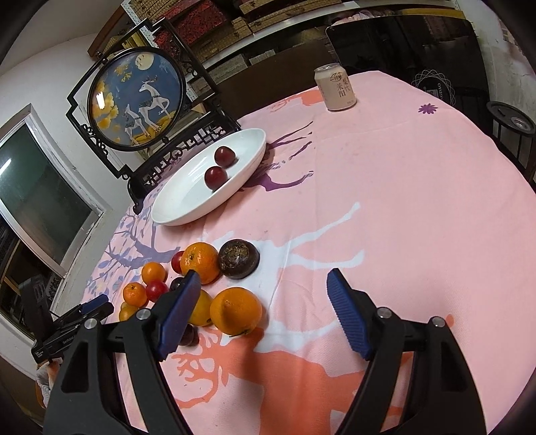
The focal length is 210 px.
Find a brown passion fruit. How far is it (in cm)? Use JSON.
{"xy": [239, 258], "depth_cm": 19.0}
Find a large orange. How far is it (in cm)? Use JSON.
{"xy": [236, 311], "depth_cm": 13.8}
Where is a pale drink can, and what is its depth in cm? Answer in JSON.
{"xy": [335, 87], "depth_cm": 30.5}
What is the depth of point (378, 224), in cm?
15.7
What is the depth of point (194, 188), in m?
0.40
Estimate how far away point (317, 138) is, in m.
0.30
